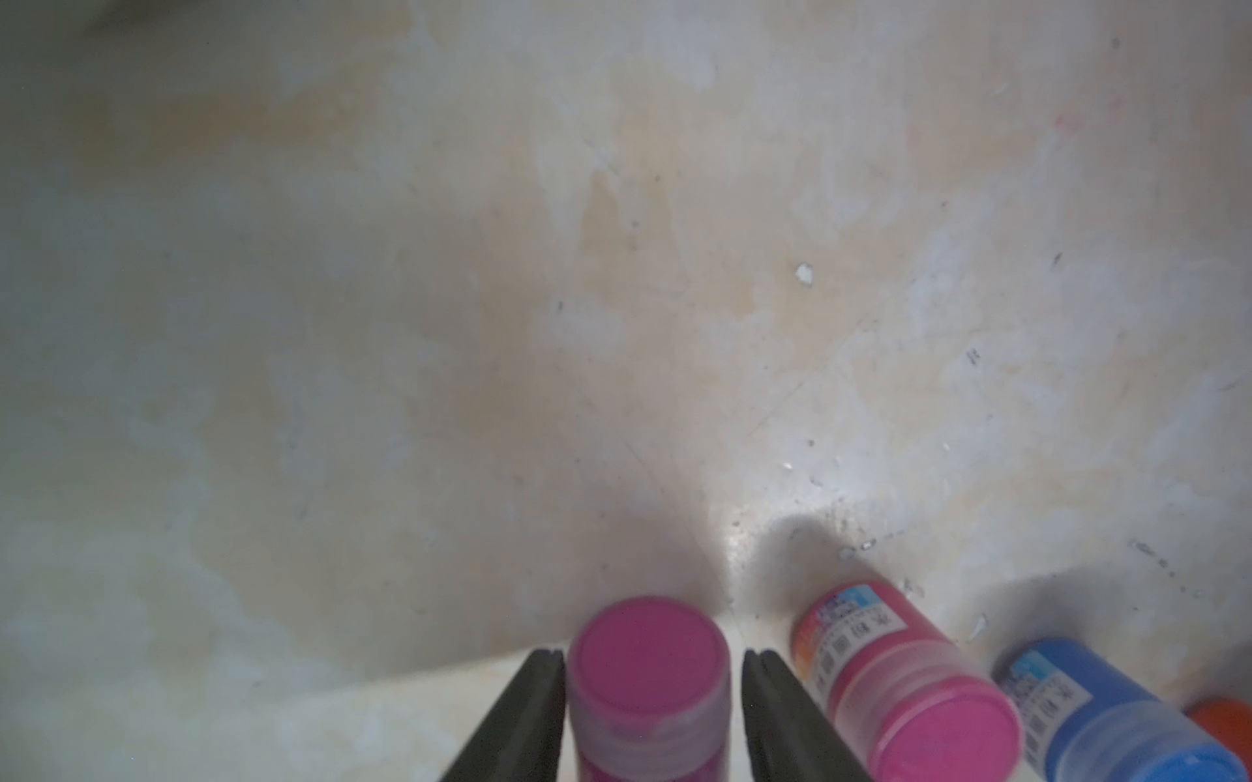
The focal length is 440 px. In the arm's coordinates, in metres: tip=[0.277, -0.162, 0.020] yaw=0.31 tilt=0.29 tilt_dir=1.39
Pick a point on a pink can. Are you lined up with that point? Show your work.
Pink can: at (647, 650)
Going straight down, the gripper lands at: (638, 656)
Gap right in the picture ≈ 0.002 m
Gap up in the picture ≈ 0.005 m
Picture right, in the arm's axes = (cos(yaw), sin(yaw)) = (cos(0.31), sin(0.31)) = (0.952, 0.305)
Picture up, in the arm's axes = (-sin(yaw), cos(yaw)) = (-0.305, 0.952)
Move = gap right × picture right + gap up × picture up = 0.002 × (0.952, 0.305) + 0.005 × (-0.305, 0.952) = (0.000, 0.005) m
New position = tip + move = (0.277, -0.162) + (0.000, 0.005) = (0.277, -0.157) m
Distance to move = √(0.000² + 0.005²) = 0.005 m
Lined up (within 0.02 m)? 0.005 < 0.02, so yes
